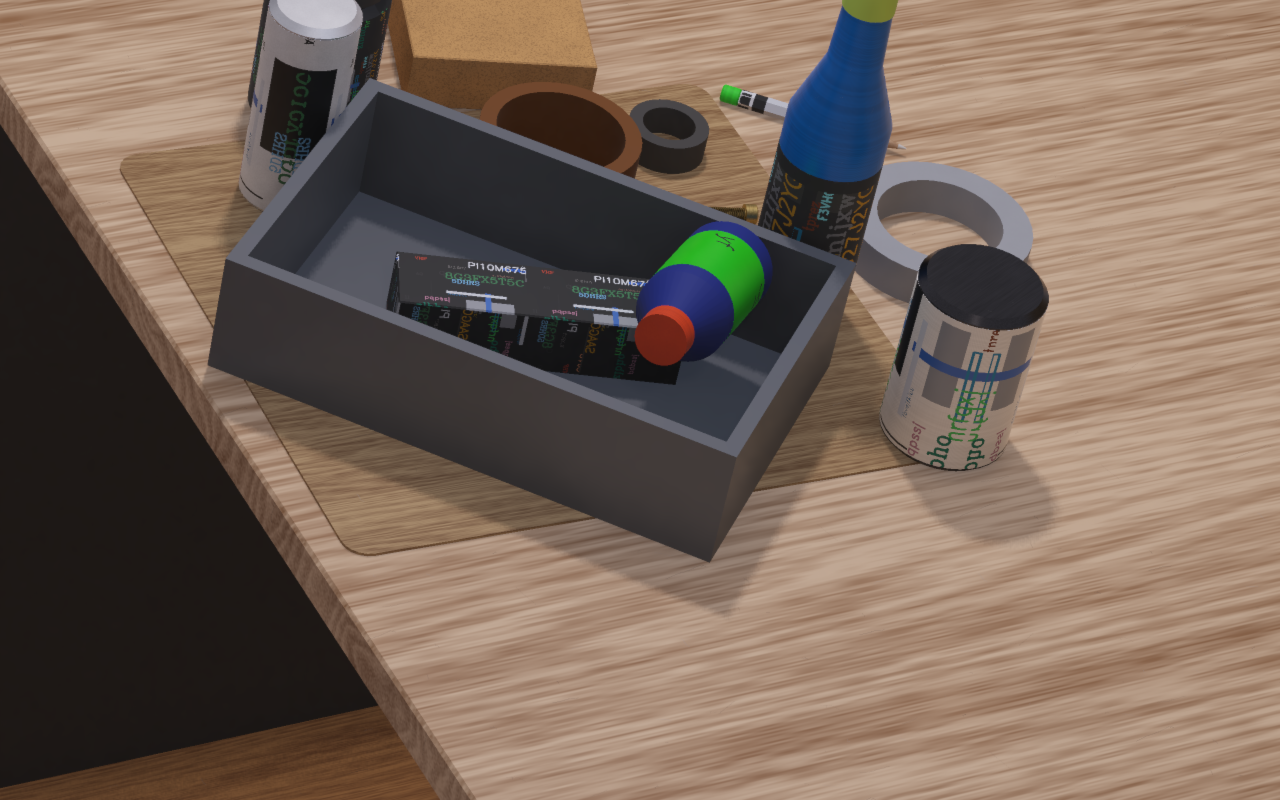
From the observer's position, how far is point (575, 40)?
312.2 cm

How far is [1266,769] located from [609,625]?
0.358m

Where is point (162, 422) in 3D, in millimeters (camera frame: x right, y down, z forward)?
(-333, 16, 3651)

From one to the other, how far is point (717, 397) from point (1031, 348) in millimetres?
181

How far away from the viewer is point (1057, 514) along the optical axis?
291.9cm

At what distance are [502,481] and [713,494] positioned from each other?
124 millimetres

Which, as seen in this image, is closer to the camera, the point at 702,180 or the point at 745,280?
the point at 745,280

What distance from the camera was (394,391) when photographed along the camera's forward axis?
2842mm

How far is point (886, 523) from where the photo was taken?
2.885m

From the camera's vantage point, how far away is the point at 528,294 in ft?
9.559

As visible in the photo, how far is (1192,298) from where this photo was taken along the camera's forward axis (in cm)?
310.1

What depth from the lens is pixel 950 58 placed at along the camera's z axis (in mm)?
3249

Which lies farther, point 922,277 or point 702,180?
point 702,180

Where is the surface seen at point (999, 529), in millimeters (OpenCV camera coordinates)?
(199, 72, 2899)

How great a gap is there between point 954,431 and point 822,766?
265mm

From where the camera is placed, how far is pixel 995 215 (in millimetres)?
3092
